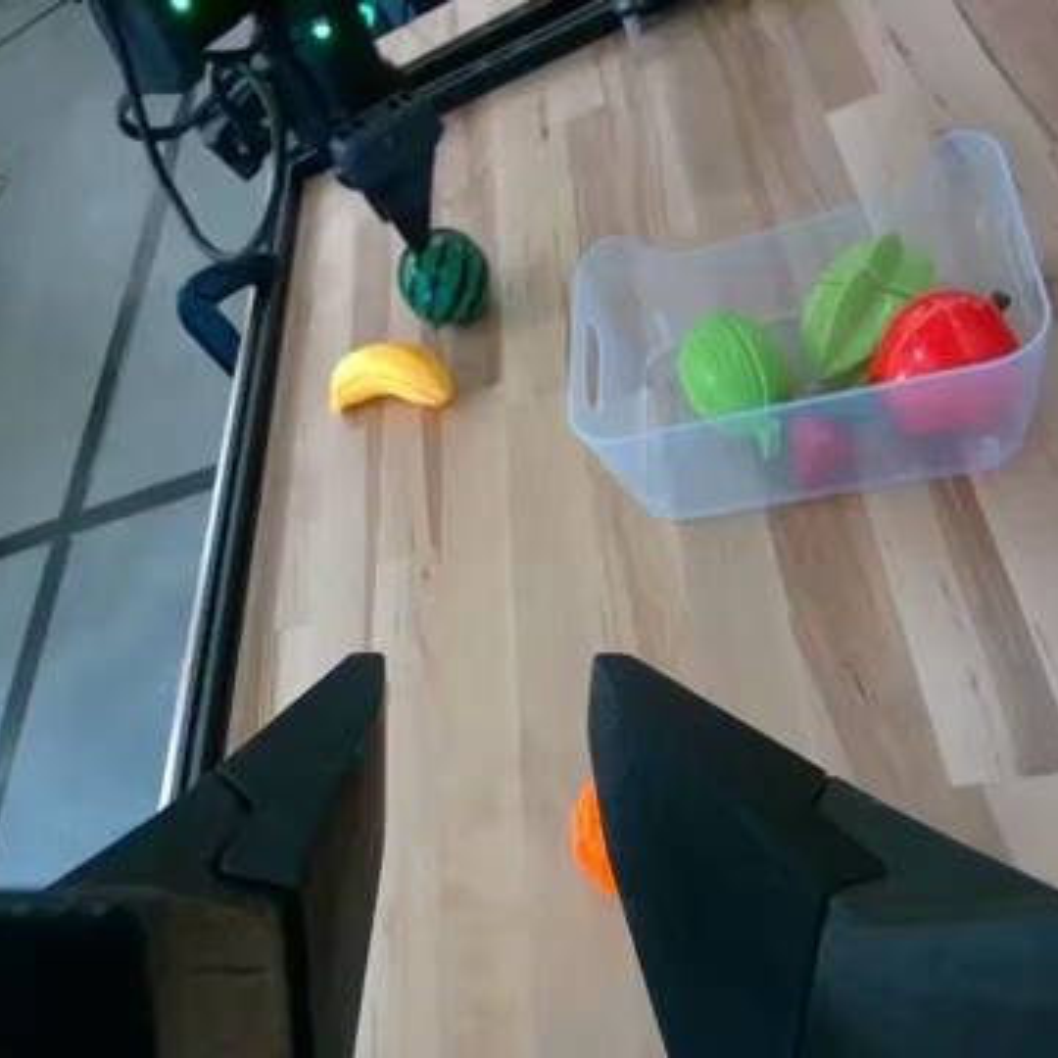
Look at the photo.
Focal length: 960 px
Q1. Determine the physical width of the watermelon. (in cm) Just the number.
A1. 5.9

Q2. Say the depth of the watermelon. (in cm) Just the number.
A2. 61.0

